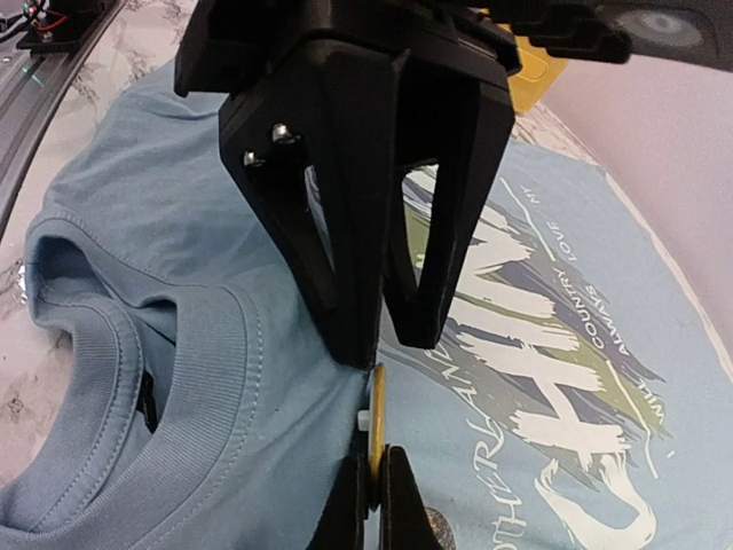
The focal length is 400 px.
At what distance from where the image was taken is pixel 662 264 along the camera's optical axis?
0.399 m

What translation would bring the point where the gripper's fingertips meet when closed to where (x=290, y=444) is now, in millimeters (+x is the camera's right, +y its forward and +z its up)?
(-21, 15, 1)

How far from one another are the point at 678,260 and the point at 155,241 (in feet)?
2.138

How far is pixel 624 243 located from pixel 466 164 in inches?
14.99

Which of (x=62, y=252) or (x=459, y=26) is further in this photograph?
(x=62, y=252)

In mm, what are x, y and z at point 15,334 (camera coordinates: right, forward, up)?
(-141, 119, -25)

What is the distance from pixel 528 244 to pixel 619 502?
19.4cm

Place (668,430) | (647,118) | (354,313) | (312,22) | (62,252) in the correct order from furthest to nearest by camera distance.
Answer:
(647,118) → (668,430) → (62,252) → (354,313) → (312,22)

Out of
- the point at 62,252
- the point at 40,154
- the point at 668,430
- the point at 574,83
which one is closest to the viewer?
the point at 62,252

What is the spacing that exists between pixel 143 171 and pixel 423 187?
18.4 cm

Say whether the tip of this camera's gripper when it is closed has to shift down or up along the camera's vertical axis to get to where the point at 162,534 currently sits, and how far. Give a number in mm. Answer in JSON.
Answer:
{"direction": "down", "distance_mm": 24}

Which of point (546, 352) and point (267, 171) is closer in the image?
point (267, 171)

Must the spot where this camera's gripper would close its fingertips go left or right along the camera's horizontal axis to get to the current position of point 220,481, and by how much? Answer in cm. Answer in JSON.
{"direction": "left", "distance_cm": 3.9}

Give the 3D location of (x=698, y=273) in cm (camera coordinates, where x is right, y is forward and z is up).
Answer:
(50.3, 43.2, -0.1)

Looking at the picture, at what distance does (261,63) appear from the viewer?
0.305ft

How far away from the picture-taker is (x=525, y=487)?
155 mm

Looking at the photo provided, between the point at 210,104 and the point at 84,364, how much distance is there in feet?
0.668

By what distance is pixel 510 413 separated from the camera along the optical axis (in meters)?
0.181

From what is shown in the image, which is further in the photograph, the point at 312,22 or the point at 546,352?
the point at 546,352

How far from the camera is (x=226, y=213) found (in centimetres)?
19.4

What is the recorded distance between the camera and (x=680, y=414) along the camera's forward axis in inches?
9.25

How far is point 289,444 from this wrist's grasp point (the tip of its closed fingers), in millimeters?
26

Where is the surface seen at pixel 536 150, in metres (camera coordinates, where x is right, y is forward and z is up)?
(0.216, 0.428, 0.147)

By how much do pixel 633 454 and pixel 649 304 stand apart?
188 millimetres

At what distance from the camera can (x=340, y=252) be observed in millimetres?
91

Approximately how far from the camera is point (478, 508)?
0.140 metres

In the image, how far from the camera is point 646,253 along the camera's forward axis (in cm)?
38.7
